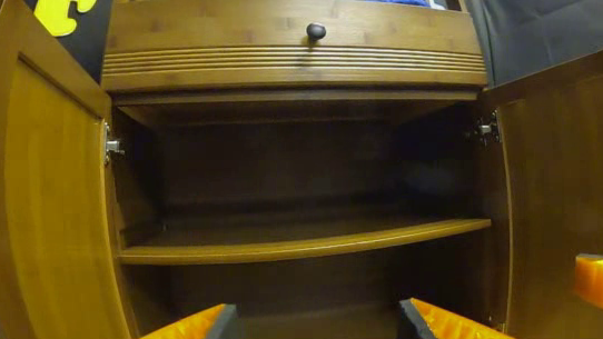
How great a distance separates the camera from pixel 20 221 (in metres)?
0.171

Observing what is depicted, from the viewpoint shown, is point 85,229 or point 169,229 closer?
point 85,229

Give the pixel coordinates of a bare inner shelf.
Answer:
[302, 238]

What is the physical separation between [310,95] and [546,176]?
1.090 ft

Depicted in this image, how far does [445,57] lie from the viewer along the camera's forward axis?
480 mm

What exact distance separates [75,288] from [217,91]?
0.305m

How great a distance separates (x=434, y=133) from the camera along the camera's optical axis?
64.5cm

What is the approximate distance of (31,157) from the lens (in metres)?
0.194

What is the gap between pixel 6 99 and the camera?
0.152 meters

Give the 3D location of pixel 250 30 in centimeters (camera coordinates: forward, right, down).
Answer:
(43.6, -6.8, -20.8)

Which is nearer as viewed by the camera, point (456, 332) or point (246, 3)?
point (456, 332)

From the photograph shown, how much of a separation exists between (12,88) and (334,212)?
2.260 feet

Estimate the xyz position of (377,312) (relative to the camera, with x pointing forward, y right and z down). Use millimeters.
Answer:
(772, 177, 391)

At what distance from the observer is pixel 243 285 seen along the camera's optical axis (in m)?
0.758

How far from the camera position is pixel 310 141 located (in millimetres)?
769

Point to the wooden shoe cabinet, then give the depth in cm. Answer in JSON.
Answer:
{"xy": [290, 55], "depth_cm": 44.1}

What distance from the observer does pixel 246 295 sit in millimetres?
757

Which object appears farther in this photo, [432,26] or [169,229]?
[169,229]

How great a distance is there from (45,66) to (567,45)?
133.4 cm
